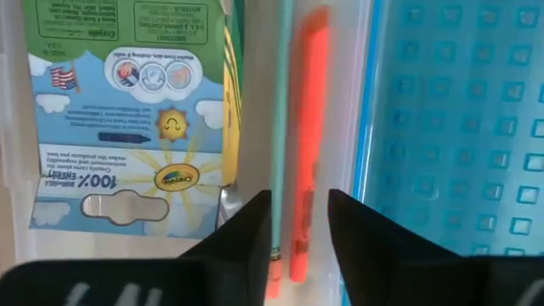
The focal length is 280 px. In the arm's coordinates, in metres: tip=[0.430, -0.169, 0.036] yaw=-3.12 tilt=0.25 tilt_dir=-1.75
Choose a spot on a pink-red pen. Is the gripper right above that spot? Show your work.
Pink-red pen: pixel (310, 127)
Spot straight below the gripper: (294, 182)
Gap right in the image ≈ 0.008 m
Gap up in the image ≈ 0.028 m
Image right, in the arm's axes = (cos(yaw), sin(yaw)) = (cos(-3.12), sin(-3.12)) = (-1.000, -0.022)
Image up, in the arm's axes = (-sin(yaw), cos(yaw)) = (0.022, -1.000)
Move = gap right × image right + gap up × image up = 0.008 × (-1.000, -0.022) + 0.028 × (0.022, -1.000) = (-0.007, -0.028) m
New position = tip + move = (0.430, -0.169) + (-0.007, -0.028) = (0.423, -0.197) m
Length of the move = √((-0.007)² + (-0.028)²) = 0.029 m
Lined up (within 0.02 m)? 0.029 ≥ 0.02, so no
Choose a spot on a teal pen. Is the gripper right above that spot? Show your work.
Teal pen: pixel (280, 111)
Spot straight below the gripper: (294, 182)
Gap right in the image ≈ -0.007 m
Gap up in the image ≈ 0.035 m
Image right, in the arm's axes = (cos(yaw), sin(yaw)) = (cos(-3.12), sin(-3.12)) = (-1.000, -0.022)
Image up, in the arm's axes = (-sin(yaw), cos(yaw)) = (0.022, -1.000)
Move = gap right × image right + gap up × image up = -0.007 × (-1.000, -0.022) + 0.035 × (0.022, -1.000) = (0.008, -0.035) m
New position = tip + move = (0.430, -0.169) + (0.008, -0.035) = (0.438, -0.204) m
Length of the move = √(0.008² + (-0.035)²) = 0.036 m
Lined up (within 0.02 m)? 0.036 ≥ 0.02, so no
